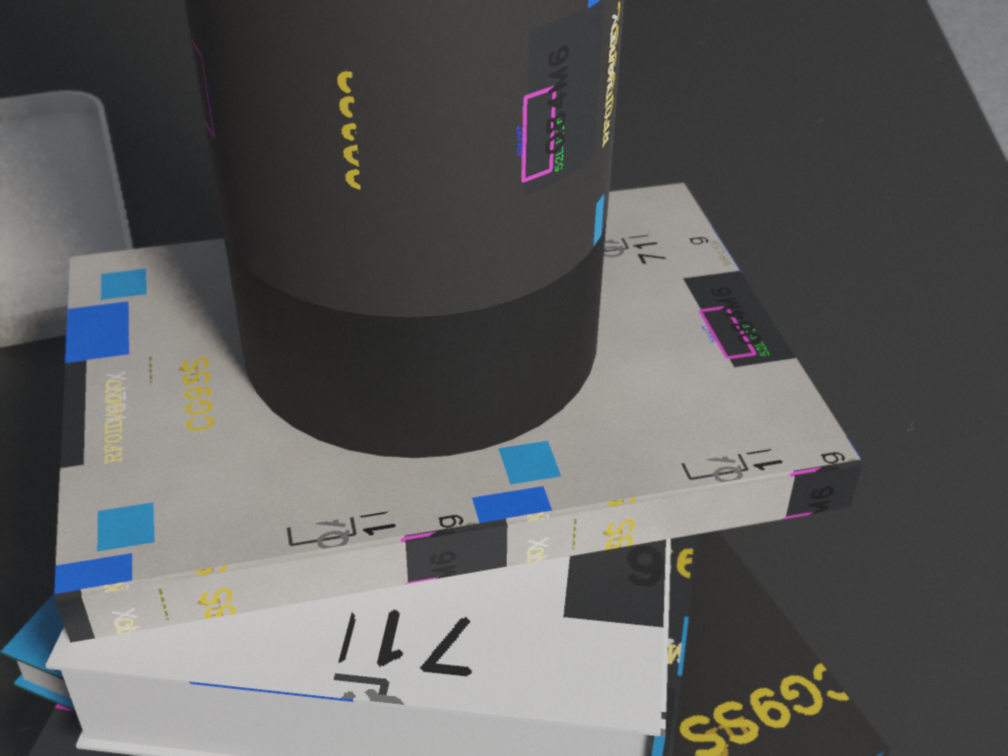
Input: Which one is farther, camera-wise: point (650, 337) or the book at (336, 521)?
Output: point (650, 337)
Input: What's the camera's distance to point (918, 77)? Roughly is fine. Say it as you would aloud.
Output: sixty-four centimetres
Input: What distance separates point (220, 89) from the camera? Roughly is fine. Say it as you would aloud.
Output: twenty-four centimetres
Input: How far into the scene is point (70, 34), counting from the camera? Roughly is fine. Say it as you would aloud.
Output: sixty-seven centimetres
